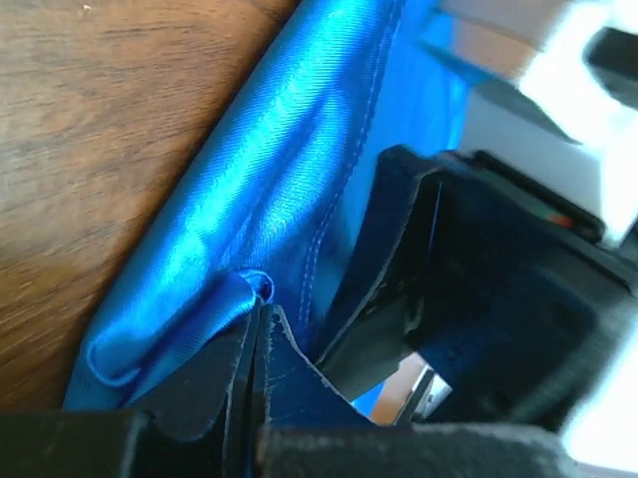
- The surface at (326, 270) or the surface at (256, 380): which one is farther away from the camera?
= surface at (326, 270)
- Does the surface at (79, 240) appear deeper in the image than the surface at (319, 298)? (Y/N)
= N.
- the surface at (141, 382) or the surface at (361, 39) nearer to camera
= surface at (141, 382)
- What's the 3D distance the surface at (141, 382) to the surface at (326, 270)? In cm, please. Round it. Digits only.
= 8
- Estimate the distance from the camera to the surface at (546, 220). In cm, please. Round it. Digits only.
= 14
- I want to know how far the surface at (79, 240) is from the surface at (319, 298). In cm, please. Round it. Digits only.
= 10
